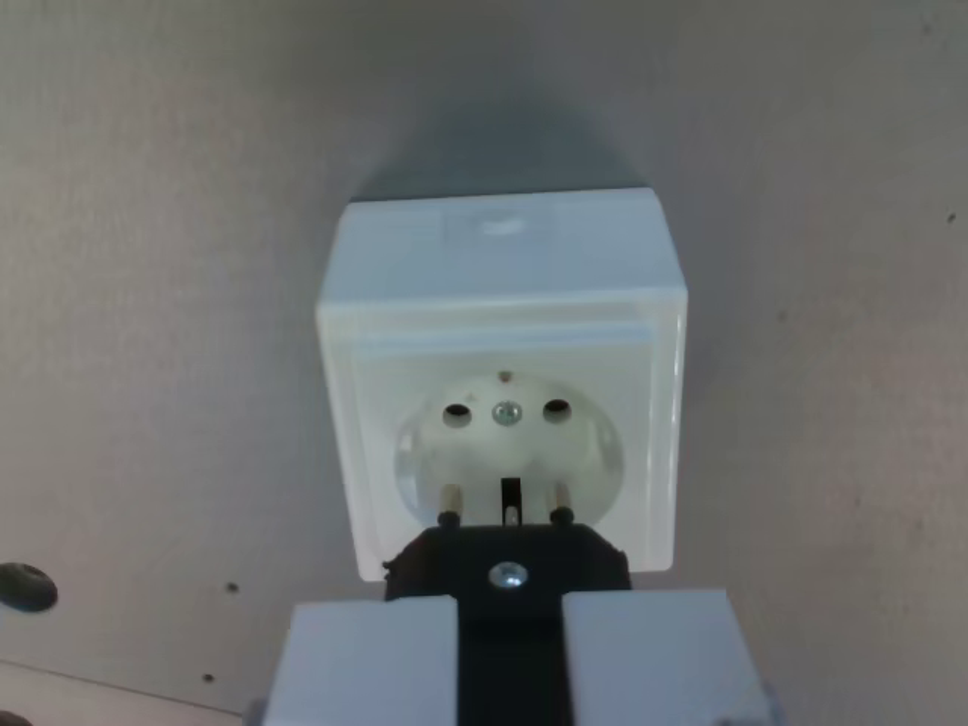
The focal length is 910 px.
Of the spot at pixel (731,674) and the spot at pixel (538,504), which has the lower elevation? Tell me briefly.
It's the spot at pixel (538,504).
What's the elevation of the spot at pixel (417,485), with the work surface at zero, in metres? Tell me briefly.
Its height is 0.045 meters.
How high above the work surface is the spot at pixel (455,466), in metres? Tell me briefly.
It's 0.035 meters up.
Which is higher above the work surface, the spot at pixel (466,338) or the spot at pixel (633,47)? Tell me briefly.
The spot at pixel (466,338) is higher.
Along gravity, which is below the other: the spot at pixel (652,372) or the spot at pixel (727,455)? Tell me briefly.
The spot at pixel (727,455) is lower.
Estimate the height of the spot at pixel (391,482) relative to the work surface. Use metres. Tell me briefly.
Its height is 0.049 meters.
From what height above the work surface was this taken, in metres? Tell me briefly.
It's 0.178 meters up.
